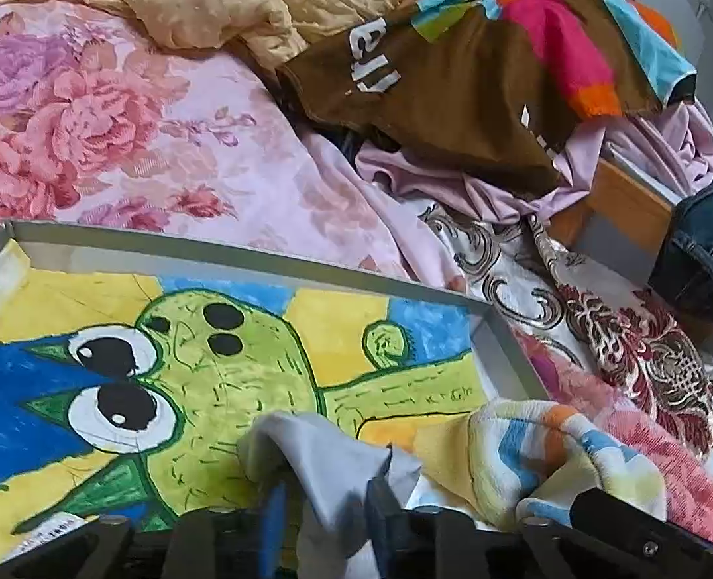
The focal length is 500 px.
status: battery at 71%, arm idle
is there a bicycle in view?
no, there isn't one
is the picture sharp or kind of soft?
it's a bit soft and grainy, though the main things are still easy to make out.
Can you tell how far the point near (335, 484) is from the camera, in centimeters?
15.1
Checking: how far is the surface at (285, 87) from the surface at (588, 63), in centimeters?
33.2
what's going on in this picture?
a gripper is by a grey cloth and a striped towel over a shallow tray with a green cartoon creature painted in it, with floral fabric and other cloths piled behind.
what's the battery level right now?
the battery is at 71%.
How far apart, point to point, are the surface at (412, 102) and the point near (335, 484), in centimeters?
43.1
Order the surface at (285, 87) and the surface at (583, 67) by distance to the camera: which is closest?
surface at (583, 67)
